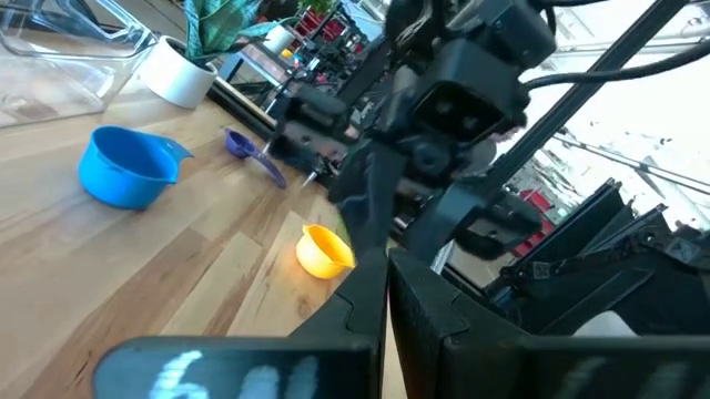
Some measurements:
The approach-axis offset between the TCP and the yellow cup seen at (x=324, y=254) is 12 inches.
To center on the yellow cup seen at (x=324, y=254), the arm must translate left.
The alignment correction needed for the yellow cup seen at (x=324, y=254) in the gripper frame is 2 inches left and 6 inches down.
